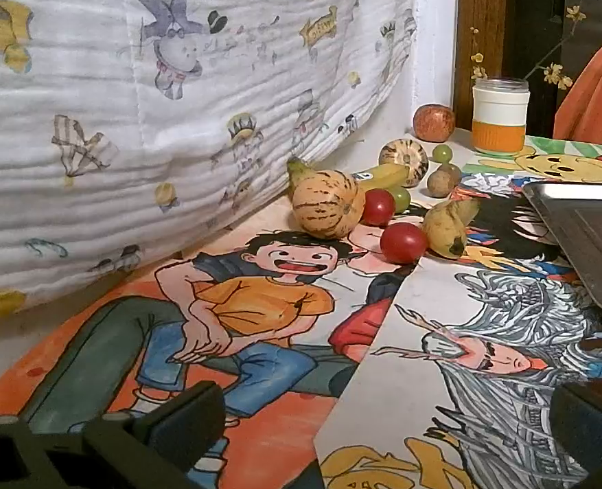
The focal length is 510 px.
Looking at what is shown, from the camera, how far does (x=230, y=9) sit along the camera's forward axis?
11.76 inches

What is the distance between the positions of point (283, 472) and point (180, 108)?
205 millimetres

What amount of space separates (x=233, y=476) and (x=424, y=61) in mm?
763

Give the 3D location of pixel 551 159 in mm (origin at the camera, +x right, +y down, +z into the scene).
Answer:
(359, -127, 668)

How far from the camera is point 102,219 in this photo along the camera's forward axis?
0.249m

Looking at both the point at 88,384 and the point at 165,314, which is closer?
the point at 88,384

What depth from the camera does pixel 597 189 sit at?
482 millimetres

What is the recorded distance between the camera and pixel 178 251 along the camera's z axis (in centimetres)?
34.7

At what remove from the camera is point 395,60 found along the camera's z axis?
610 millimetres

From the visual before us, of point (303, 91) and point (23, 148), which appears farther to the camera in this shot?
point (303, 91)

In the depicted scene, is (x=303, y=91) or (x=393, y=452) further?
(x=303, y=91)

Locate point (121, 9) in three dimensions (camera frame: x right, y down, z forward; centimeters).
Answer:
(-9.4, -11.7, 22.7)

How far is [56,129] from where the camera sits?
213 mm

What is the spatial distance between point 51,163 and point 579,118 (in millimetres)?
976

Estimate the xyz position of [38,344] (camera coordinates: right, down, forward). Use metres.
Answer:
(-0.138, 0.049, 0.235)

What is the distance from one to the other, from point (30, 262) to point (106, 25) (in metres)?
0.118

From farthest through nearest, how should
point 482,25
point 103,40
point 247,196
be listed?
point 482,25
point 247,196
point 103,40

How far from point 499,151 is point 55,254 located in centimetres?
62.2

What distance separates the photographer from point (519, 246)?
375 mm

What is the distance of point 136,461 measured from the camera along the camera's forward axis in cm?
7.8

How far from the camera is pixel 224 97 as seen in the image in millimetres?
314

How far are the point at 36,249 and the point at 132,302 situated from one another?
2.98 inches

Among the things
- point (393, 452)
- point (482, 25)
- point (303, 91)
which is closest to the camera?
point (393, 452)
